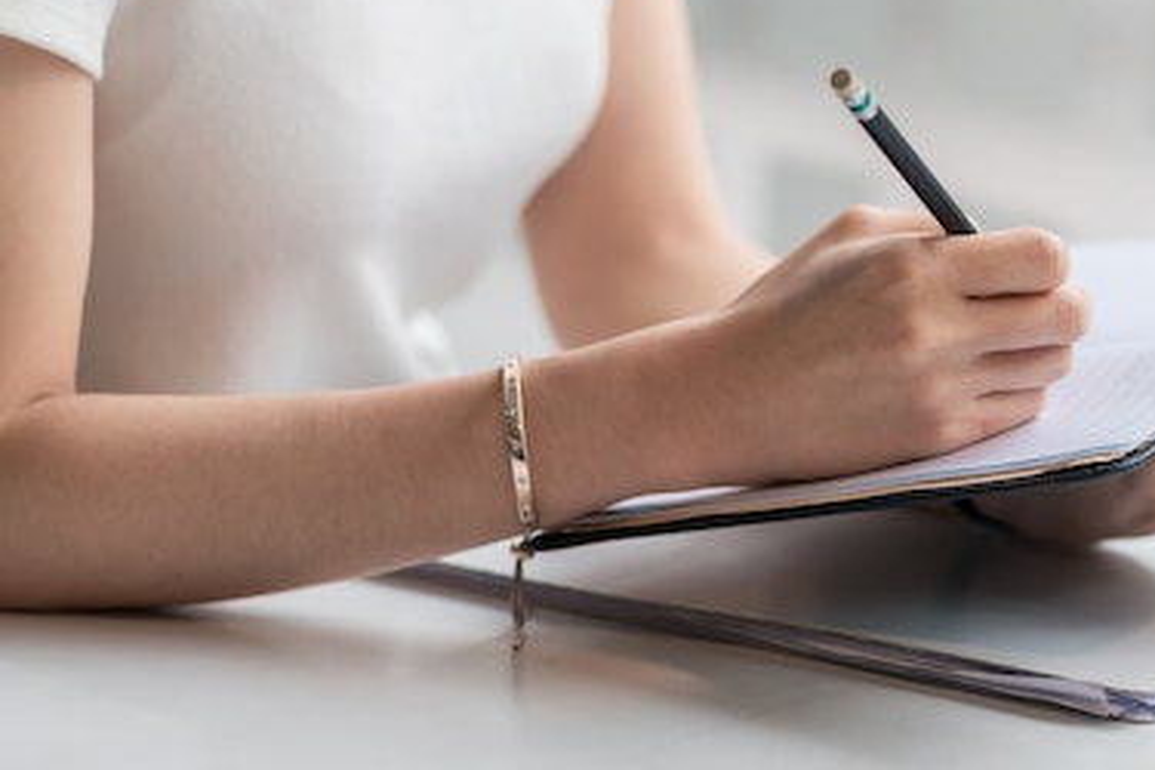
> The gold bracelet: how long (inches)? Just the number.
3
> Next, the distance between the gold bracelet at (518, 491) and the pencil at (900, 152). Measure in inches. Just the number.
6
